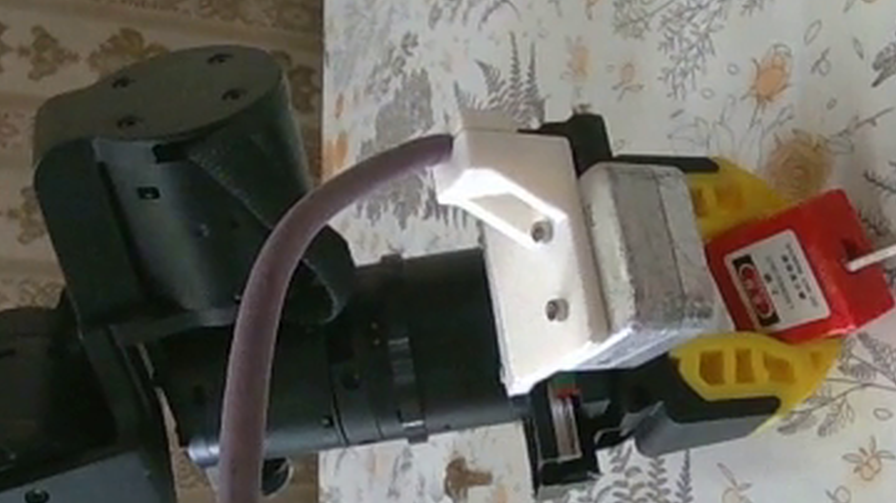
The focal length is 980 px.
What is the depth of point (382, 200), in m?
0.70
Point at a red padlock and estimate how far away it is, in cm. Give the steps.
Location: (800, 272)
Edge pixels: (779, 216), (826, 336)
Size in pixels = √((826 - 779)² + (336 - 216)²) = 129 px
Real size ≈ 3.7 cm
Distance = focal length · real size / size in pixels = 980 · 3.7 / 129 = 28.1 cm
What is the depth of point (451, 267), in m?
0.29
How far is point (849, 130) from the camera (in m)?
0.31
